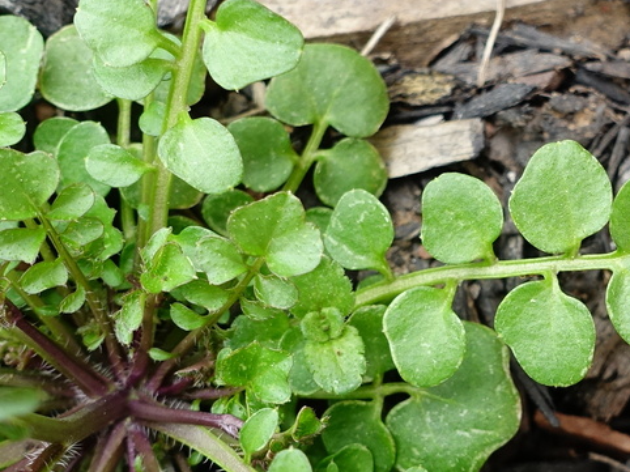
Is the purple stem seen at (182, 416) out past 3 inches from the camera? Return a boolean. true
Tell me whether point (435, 334) is closer to the camera than point (591, 37). Return a boolean. true
Report the depth value at point (229, 37). 6 inches
Can you tell how far the green stalk seen at (482, 273) is from the camera? 6 inches
Say the depth of point (494, 405). 6 inches
